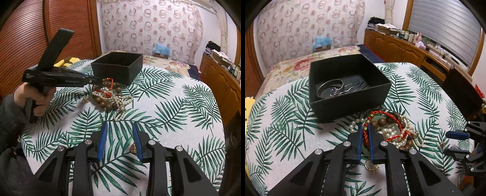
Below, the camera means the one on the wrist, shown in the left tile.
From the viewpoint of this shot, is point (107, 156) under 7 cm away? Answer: no
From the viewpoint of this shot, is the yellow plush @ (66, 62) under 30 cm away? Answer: no
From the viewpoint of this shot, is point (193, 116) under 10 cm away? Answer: no
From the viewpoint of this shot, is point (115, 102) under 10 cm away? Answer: no
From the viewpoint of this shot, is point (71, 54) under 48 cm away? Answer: no
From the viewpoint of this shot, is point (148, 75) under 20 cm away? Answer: no
